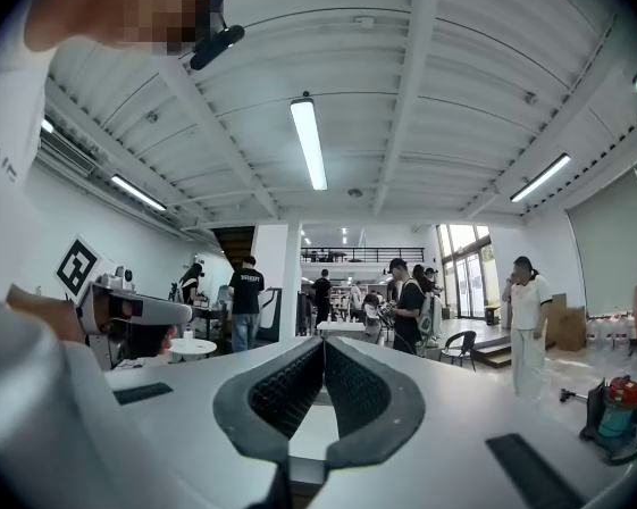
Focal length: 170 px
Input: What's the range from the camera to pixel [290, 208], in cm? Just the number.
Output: 332.9
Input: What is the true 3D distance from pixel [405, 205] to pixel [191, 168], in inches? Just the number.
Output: 145.0
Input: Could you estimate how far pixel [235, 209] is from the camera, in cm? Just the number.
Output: 344.1
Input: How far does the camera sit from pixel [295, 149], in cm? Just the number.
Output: 190.9
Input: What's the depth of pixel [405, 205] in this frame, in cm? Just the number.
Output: 292.4
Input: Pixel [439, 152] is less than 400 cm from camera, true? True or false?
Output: True
